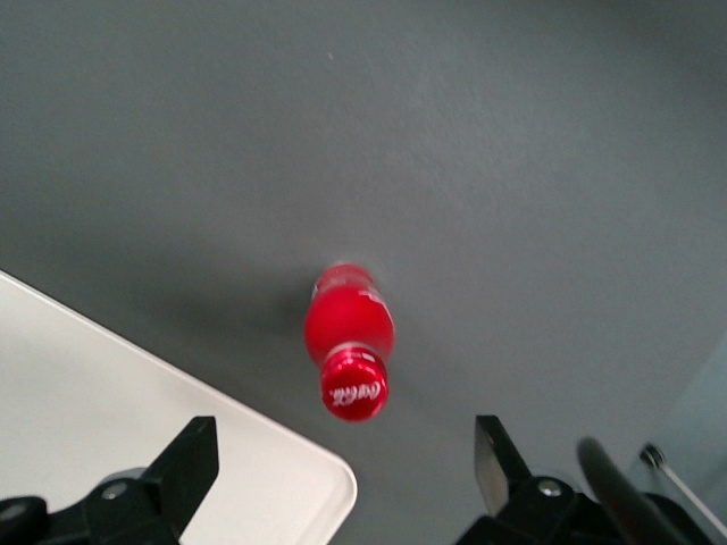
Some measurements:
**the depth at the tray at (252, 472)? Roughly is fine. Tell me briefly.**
About 36 cm.

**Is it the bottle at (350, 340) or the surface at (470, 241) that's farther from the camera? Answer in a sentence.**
The surface at (470, 241) is further away.

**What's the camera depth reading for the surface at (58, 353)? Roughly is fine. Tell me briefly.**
Roughly 33 cm from the viewpoint.

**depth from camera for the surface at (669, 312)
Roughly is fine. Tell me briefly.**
Approximately 37 cm.

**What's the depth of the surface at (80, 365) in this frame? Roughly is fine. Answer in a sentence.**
I'd say 33 cm.

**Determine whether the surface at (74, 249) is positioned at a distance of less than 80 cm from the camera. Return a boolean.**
True

